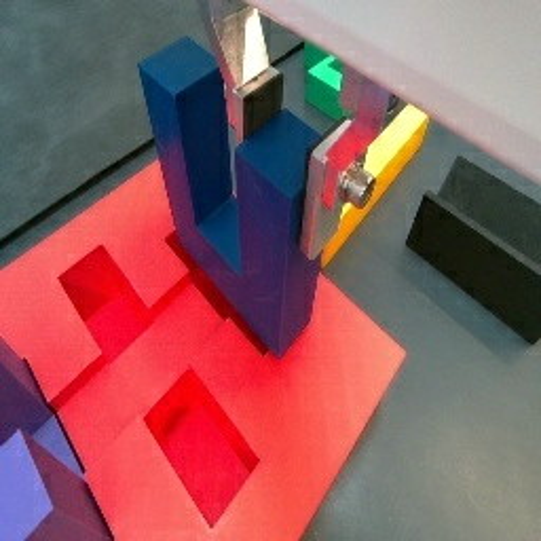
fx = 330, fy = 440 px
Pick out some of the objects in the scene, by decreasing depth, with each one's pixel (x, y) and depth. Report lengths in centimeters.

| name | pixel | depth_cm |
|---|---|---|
| green block | [322, 89] | 41.5 |
| yellow block | [394, 148] | 33.1 |
| black angled block | [482, 233] | 26.1 |
| red board with slots | [180, 423] | 22.5 |
| purple block | [41, 499] | 11.3 |

